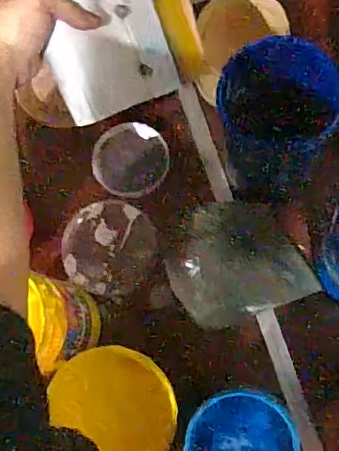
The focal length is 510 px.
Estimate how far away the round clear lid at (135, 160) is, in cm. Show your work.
Edge pixels: (91, 160), (170, 160)
Real size ~ 8.4 cm
Size in the image = 170 - 91 = 79 px
Depth = focal length * real size / size in the image = 510 * 8.4 / 79 = 54.2 cm
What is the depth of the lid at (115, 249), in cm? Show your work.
Edge pixels: (112, 198), (112, 300)
Real size ~ 10.4 cm
Size in the image = 300 - 198 = 102 px
Depth = focal length * real size / size in the image = 510 * 10.4 / 102 = 52.0 cm
